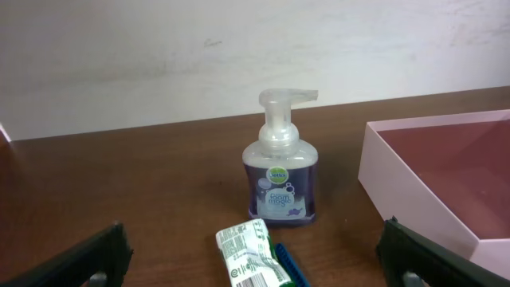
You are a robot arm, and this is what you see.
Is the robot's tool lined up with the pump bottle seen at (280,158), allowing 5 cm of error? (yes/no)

no

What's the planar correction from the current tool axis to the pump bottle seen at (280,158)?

2.6 cm to the right / 5.7 cm down

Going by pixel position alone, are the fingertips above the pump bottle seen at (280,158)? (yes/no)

no

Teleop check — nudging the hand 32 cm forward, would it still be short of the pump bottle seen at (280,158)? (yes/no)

no

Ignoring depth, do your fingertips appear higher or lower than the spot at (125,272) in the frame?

higher

